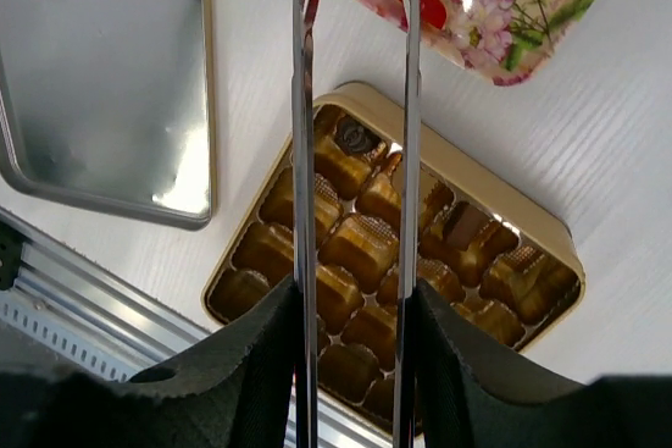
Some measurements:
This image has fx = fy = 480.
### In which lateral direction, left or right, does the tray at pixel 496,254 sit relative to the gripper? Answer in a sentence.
Relative to the gripper, the tray at pixel 496,254 is on the right.

